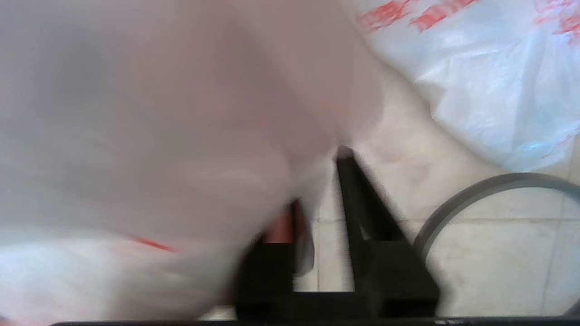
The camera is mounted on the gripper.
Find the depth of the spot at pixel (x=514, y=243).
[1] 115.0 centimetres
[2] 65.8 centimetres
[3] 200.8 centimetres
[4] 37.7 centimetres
4
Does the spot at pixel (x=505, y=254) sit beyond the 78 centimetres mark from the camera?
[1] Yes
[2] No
2
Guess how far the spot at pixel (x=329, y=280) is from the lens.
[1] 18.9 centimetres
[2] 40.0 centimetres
2
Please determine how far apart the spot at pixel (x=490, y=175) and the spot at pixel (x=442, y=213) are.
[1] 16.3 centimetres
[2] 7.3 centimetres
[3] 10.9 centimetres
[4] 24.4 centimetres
2
